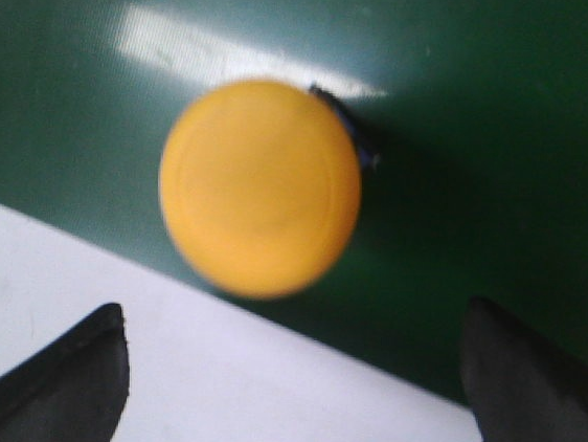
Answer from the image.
Measured from the camera, point (533,339) is 0.09 metres away.
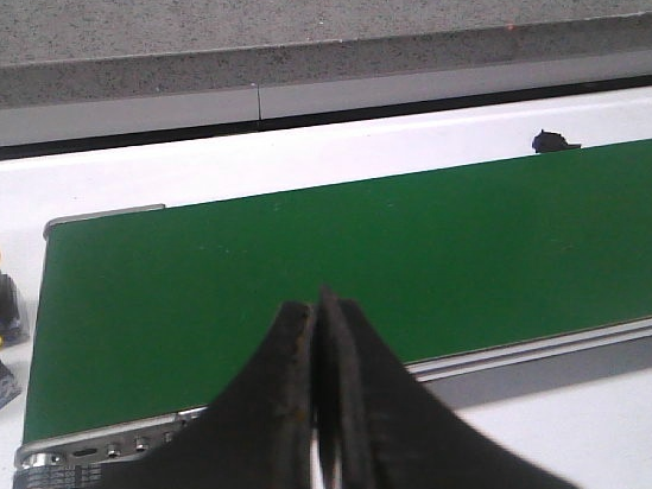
Measured from the camera, point (43,387) is 0.31 metres away.
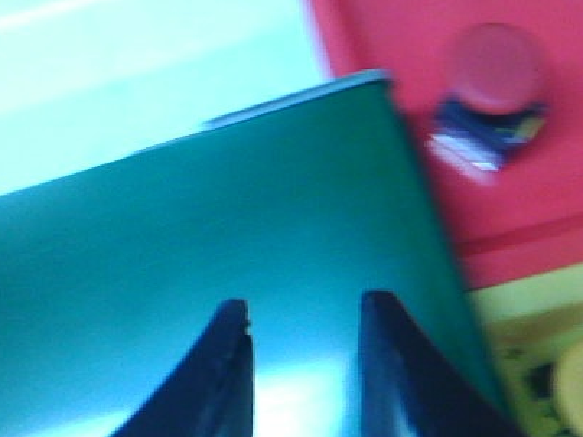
Measured from the camera, point (117,382) is 0.27 metres away.
